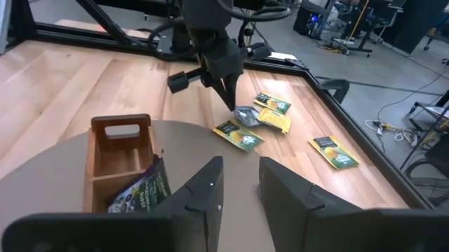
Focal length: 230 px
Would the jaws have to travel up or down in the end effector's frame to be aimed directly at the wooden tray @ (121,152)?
Shift down.
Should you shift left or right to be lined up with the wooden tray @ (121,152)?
I'm going with left.
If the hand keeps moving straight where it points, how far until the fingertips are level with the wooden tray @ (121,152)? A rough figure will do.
About 18 cm.
